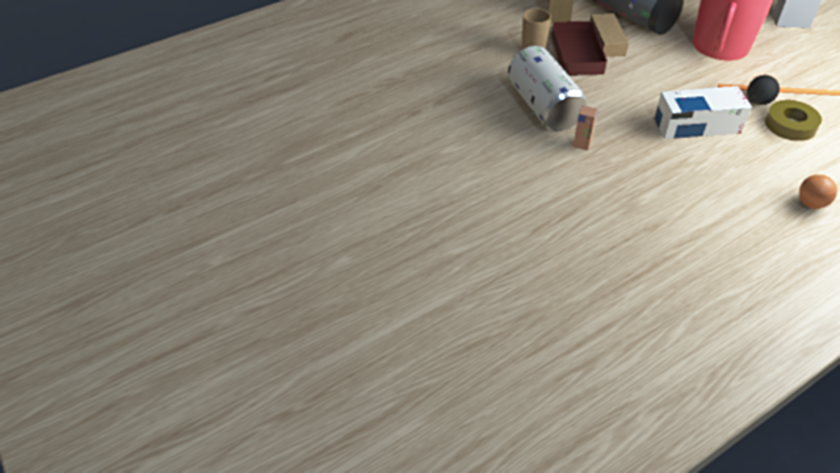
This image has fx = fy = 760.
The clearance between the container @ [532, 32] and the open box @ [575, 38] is 1.7 cm.
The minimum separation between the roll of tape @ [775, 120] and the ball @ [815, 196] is 10.1 cm.
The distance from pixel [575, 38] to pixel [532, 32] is 10.5 cm.
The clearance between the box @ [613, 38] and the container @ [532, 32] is 8.4 cm.
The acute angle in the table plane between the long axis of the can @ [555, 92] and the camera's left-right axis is 70 deg.
